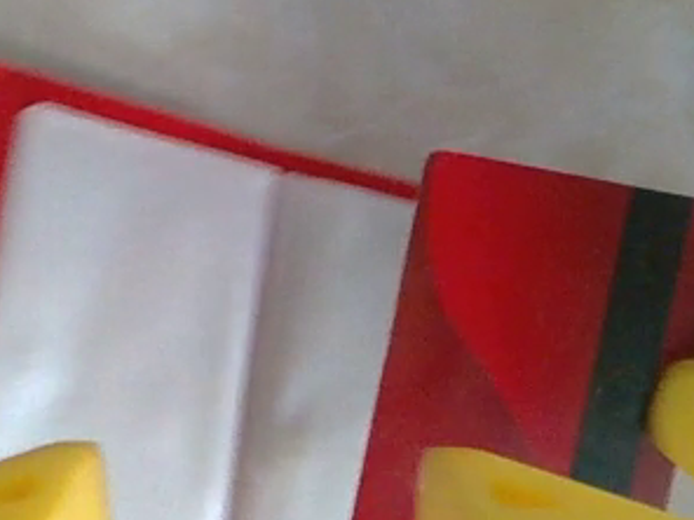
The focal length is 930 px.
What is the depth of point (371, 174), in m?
0.22
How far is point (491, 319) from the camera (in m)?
0.16
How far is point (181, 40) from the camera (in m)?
0.20
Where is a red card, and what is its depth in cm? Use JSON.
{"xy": [528, 289], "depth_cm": 16.0}
